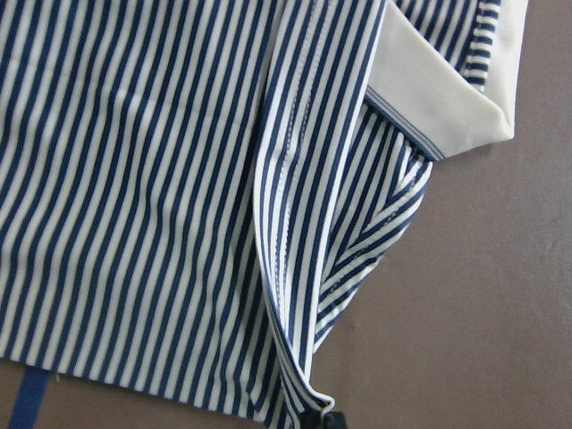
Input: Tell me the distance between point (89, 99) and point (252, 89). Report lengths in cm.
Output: 6.9 cm
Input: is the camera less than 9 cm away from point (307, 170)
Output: no
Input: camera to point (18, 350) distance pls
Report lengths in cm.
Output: 16.6 cm
